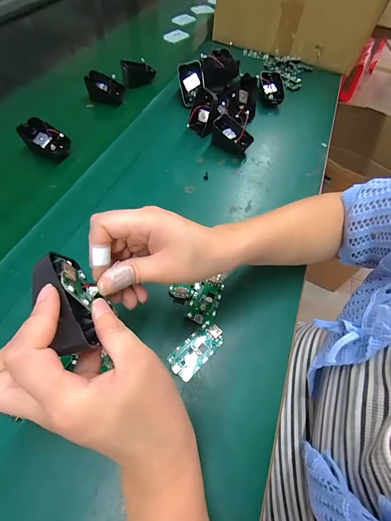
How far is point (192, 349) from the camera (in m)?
0.28
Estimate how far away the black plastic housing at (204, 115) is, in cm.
46.6
